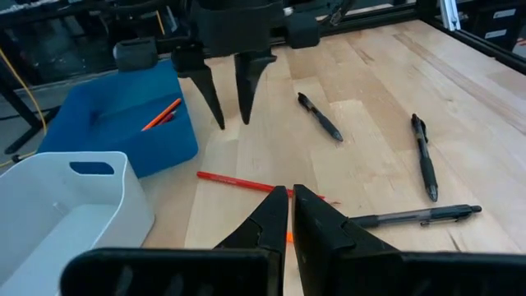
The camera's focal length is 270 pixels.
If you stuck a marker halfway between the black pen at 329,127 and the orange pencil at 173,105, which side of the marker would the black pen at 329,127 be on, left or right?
Right
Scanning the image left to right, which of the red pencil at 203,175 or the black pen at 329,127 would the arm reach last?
The black pen
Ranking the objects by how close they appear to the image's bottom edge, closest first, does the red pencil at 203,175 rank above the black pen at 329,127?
Yes
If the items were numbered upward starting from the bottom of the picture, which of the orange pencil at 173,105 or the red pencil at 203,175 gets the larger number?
The orange pencil
